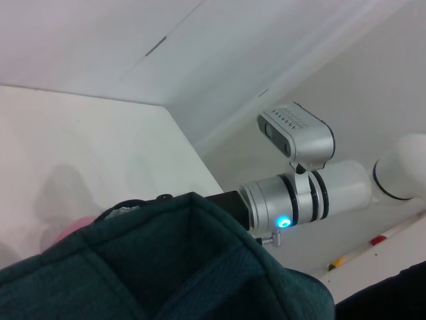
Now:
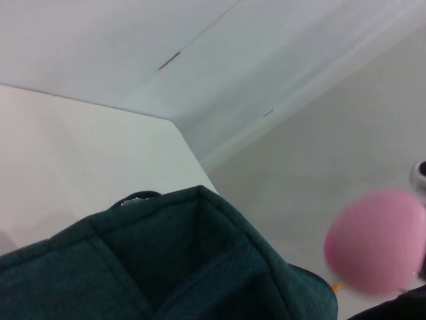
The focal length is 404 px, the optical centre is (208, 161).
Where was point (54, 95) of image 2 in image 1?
[36, 89]
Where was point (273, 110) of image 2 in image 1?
[267, 89]
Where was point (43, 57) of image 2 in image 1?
[20, 50]
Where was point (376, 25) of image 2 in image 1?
out of view
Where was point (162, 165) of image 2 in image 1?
[154, 154]
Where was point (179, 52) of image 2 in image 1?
[165, 37]
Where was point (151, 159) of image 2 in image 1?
[142, 148]
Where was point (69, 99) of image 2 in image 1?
[53, 91]
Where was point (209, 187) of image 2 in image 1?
[204, 173]
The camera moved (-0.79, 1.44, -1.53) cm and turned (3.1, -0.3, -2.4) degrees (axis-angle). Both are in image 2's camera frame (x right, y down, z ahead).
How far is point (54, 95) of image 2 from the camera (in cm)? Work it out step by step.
In image 1: (36, 89)
Lens distortion: small
Corrected for the turn = (36, 89) rotated by (-3.1, 0.3, 2.4) degrees = (43, 104)
Disparity in x = 43 - 54 = -11 px
Pixels from centre = 43 - 208 = -165 px
Depth = (focal length × move right - pixels from centre × move ahead) / disparity = (404 × (-0.79) - (-165) × (-1.53)) / (-11) = (-319.16 - 252.45) / (-11) = -571.61 / (-11) = 52.0 cm
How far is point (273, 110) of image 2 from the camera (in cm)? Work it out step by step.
In image 1: (267, 89)
Lens distortion: small
Corrected for the turn = (267, 89) rotated by (-3.1, 0.3, 2.4) degrees = (271, 114)
Disparity in y = 114 - 110 = 4 px, too small to triangulate
Depth by eye ≈ 124.4 cm
